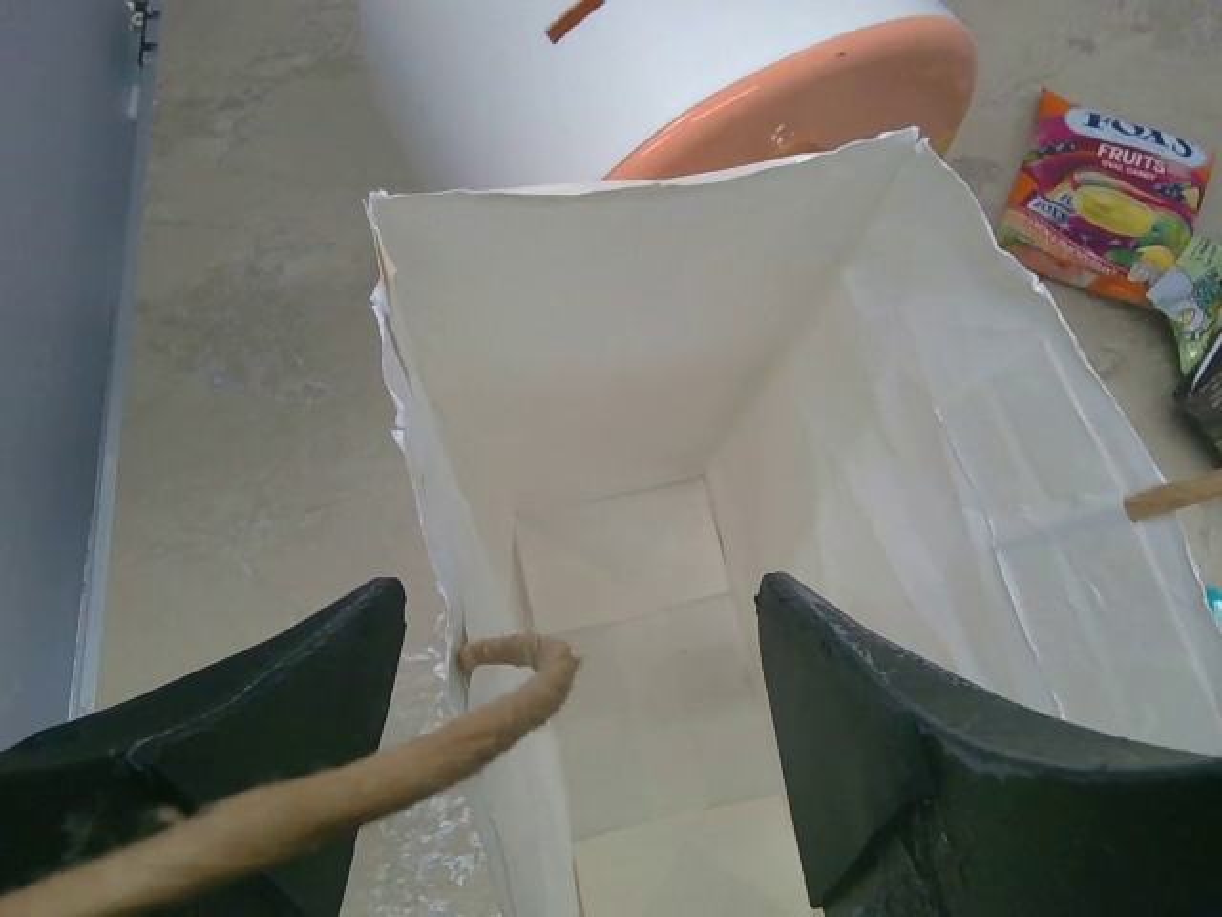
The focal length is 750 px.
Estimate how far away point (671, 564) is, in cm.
43.8
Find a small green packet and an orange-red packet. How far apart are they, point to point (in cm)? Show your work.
Small green packet: at (1186, 295), depth: about 48.0 cm
Orange-red packet: at (1110, 190), depth: about 50.2 cm
Difference across the image: about 8.5 cm
Depth difference = 50.2 - 48.0 = 2.2 cm
Distance = sqrt(difference across the image^2 + depth difference^2) = sqrt(8.5^2 + 2.2^2) = 8.8 cm
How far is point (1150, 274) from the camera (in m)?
0.490
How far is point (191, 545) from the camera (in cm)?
42.4
